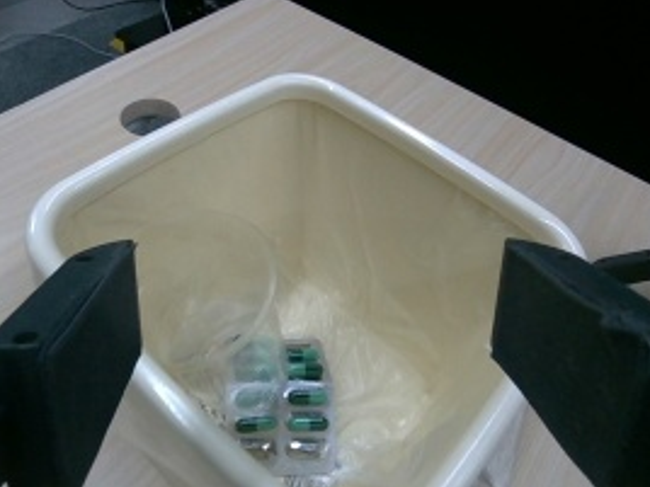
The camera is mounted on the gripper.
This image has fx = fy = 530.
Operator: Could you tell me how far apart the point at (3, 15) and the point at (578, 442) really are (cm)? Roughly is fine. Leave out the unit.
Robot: 199
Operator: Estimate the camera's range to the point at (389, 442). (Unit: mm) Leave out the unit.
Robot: 288
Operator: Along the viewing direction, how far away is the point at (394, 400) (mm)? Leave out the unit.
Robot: 302
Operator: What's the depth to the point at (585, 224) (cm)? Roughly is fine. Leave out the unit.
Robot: 44
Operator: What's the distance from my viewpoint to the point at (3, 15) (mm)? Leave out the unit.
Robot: 1578
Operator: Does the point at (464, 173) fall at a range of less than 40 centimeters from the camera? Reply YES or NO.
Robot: YES.
